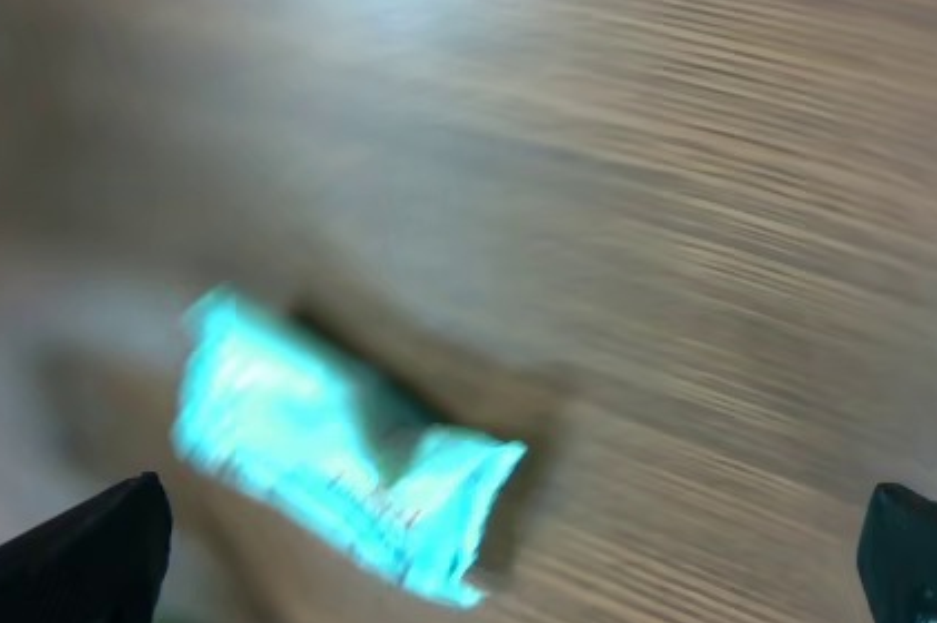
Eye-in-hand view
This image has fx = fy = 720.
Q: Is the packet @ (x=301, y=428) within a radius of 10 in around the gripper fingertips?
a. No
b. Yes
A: b. Yes
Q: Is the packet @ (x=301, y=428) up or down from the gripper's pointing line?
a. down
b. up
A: a. down
